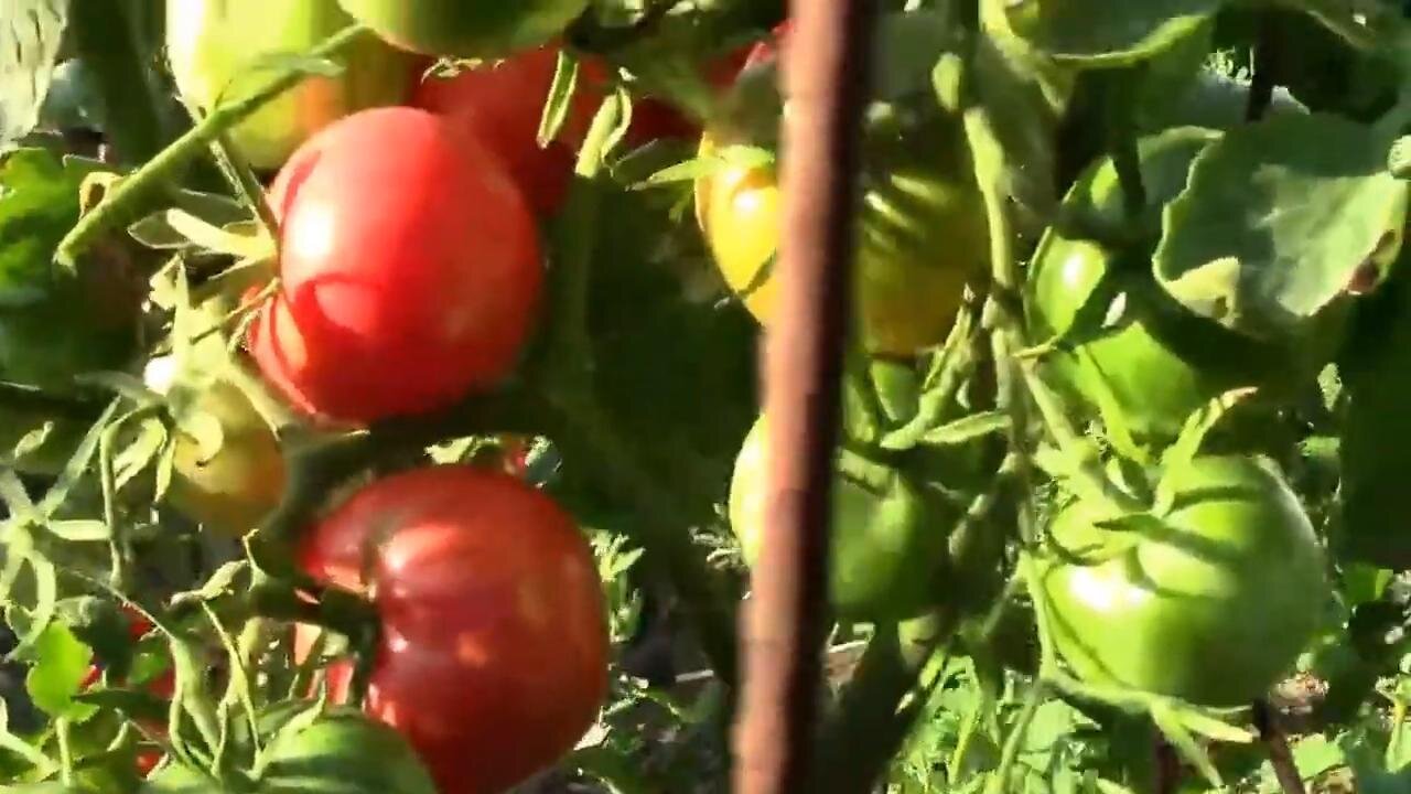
Can you measure the tomato stem at column 185, row 153 to the green tomato at column 893, row 202 (centimetres)? Format: JSON
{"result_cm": 16.4}
Can you measure the surface at column 902, row 662 to the dark red tomato at column 396, row 269 (centimetres)? Format: JSON
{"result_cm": 15.9}
Can you measure the surface at column 1018, row 49 to the surface at column 168, row 231 (centimetres)? Format: JSON
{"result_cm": 22.1}
So how far away from us is the tomato stem at column 185, row 153 in this picture (centimetres)? Format: JSON
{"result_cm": 62.4}
Tell me the distance from the viewpoint to the green tomato at column 893, row 202. Answer in centimetres. Format: JSON
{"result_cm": 62.7}
What distance is the dark red tomato at column 396, row 269 from the camera at (centimetres)? Format: JSON
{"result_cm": 65.1}
Nearer to camera: the surface at column 1018, row 49, or the surface at column 902, row 662? Format: JSON
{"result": "surface at column 1018, row 49"}
